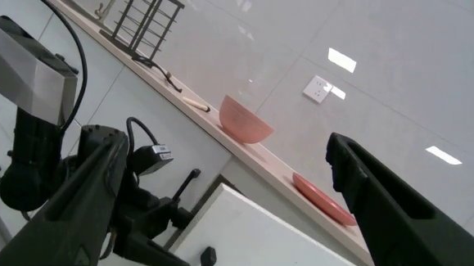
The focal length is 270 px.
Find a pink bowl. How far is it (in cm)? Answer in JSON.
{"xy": [246, 128], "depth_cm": 59.2}
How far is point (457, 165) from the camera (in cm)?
86.5
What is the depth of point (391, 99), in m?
0.944
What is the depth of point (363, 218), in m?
0.096
